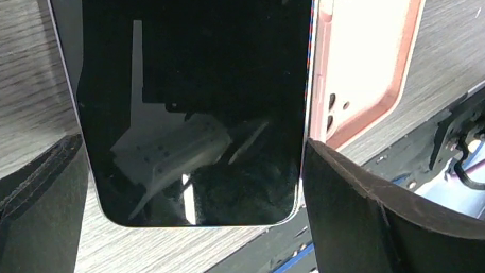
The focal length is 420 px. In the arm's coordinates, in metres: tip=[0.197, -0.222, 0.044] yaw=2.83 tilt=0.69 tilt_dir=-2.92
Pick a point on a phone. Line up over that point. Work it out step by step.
Phone: at (189, 29)
Spot straight below the gripper: (196, 145)
Error right in the image ≈ -0.003 m
Error up in the image ≈ 0.046 m
Image right, in the arm's axes = (cos(yaw), sin(yaw)) = (cos(2.83), sin(2.83)) = (-0.952, 0.307)
Image up, in the arm's axes = (-sin(yaw), cos(yaw)) = (-0.307, -0.952)
Move = error right · image right + error up · image up = -0.003 · (-0.952, 0.307) + 0.046 · (-0.307, -0.952) = (-0.011, -0.045) m
Goal = tip + move = (0.197, -0.222) + (-0.011, -0.045) = (0.186, -0.267) m
Distance to move = √((-0.011)² + (-0.045)²) = 0.046 m
Lined up to begin with (within 0.02 m)? 0.046 ≥ 0.02, so no
